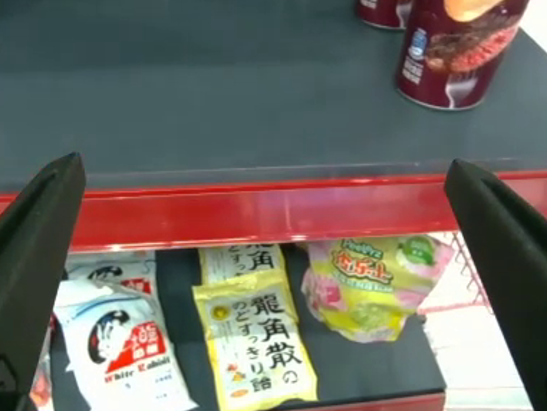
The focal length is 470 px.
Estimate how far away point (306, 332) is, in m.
0.654
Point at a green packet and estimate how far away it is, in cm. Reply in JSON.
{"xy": [378, 279], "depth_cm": 57.1}
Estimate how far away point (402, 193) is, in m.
0.283
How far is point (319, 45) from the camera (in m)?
0.396
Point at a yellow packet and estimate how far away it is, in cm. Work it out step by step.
Pixel: (256, 344)
Endpoints: (239, 277), (270, 407)
Apparent span = √((270 − 239)² + (407 − 277)²) = 134 px
Actual span ≈ 18.0 cm
Distance from the camera = focal length × actual span / apparent span = 470 × 18.0 / 134 = 63.1 cm
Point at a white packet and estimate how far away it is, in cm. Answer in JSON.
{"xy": [119, 357], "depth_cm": 57.8}
